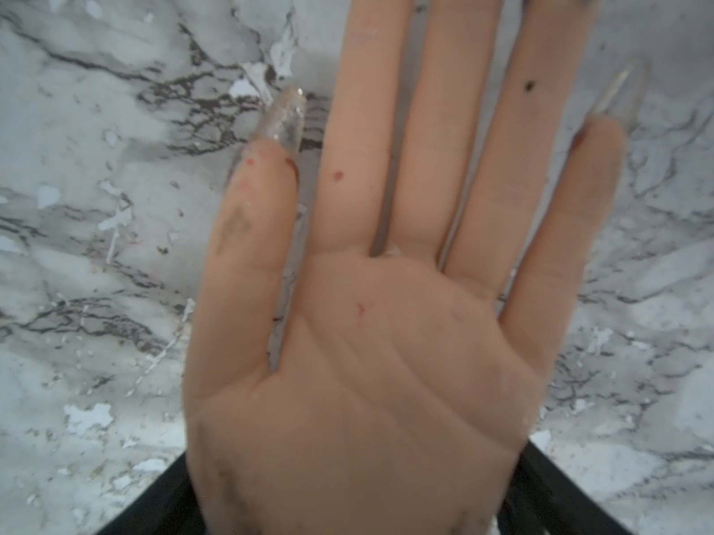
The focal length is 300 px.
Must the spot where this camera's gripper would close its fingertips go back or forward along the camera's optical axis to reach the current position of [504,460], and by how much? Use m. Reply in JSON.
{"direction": "back", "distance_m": 0.023}

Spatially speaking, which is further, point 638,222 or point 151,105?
point 638,222

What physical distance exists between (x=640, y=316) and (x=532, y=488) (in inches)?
3.09

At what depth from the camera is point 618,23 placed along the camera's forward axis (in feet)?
0.290

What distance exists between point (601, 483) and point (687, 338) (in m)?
0.064

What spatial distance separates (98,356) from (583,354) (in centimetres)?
16.9

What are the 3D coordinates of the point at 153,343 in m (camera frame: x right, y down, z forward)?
(-0.066, 0.023, 0.097)

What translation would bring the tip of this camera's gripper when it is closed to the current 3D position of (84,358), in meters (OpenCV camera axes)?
(-0.088, -0.023, 0.001)

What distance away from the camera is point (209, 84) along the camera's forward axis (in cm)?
8.3

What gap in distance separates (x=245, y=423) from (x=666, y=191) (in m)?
0.144

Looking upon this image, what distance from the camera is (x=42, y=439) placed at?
0.101 metres

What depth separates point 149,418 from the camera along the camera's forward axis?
0.336 ft

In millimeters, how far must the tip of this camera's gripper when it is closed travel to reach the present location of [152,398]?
70

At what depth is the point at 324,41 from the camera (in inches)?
3.26

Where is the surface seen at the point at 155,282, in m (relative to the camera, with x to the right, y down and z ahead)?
(-0.063, 0.004, 0.093)

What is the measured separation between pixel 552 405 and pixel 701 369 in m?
0.061

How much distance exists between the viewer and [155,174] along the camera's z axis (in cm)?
8.6

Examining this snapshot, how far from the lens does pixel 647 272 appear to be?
10.7 cm

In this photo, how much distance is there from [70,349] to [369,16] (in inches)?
5.05

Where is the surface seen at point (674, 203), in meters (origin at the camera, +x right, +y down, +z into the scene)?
(0.107, -0.020, 0.102)

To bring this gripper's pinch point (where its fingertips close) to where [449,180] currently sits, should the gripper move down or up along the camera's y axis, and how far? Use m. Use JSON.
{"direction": "up", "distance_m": 0.070}

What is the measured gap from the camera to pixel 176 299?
95 millimetres

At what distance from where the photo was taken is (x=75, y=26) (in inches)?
3.03
